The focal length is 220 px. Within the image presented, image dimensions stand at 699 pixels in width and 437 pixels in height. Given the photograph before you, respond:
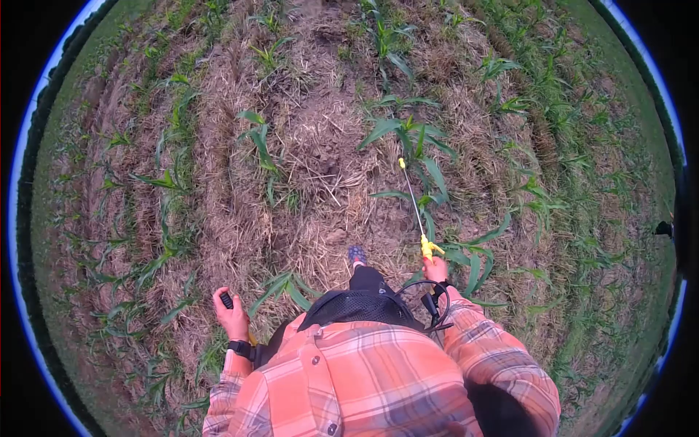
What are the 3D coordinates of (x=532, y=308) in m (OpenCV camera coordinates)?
(1.285, 0.599, 1.107)

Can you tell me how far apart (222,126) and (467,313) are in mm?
1534

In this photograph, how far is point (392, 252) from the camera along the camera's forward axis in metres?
1.145

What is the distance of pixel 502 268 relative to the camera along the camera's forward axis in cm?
121.8

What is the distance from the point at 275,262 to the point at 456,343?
108.0cm

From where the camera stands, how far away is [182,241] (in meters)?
1.167

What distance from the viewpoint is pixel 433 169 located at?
0.924 meters

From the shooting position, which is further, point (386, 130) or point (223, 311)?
point (386, 130)

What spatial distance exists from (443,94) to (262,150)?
112.3cm

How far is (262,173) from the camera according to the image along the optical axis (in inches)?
46.36

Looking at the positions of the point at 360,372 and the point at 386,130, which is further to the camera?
the point at 386,130

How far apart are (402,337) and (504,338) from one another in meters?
0.181

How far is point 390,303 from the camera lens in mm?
370

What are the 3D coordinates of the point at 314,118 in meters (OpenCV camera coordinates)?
(-0.223, -0.641, 1.245)

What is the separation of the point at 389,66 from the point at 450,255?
51.93 inches

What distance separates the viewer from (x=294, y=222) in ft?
4.082

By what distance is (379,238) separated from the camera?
1186 millimetres

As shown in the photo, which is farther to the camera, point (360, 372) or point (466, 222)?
point (466, 222)

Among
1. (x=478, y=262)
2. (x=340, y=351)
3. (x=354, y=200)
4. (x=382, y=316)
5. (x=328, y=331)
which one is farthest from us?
(x=354, y=200)

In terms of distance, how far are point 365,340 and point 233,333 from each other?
32.4 cm

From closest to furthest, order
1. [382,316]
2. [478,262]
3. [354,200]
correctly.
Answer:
[382,316] → [478,262] → [354,200]

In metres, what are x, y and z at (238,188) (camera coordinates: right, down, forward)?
(-0.663, -0.207, 1.189)

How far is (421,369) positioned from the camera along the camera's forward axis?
19.0 cm
